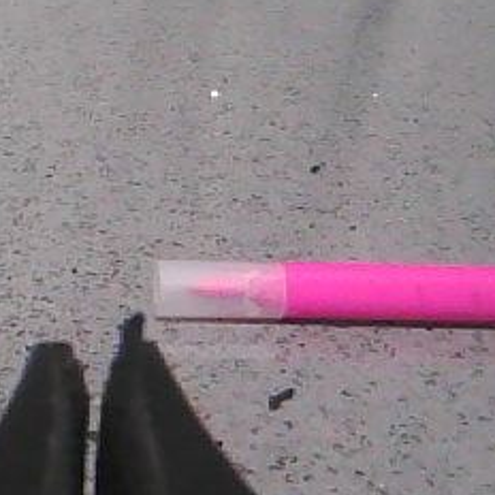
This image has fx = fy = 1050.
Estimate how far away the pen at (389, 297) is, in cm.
28.1
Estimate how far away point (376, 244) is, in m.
0.336
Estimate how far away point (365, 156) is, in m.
0.398
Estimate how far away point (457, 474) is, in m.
0.240
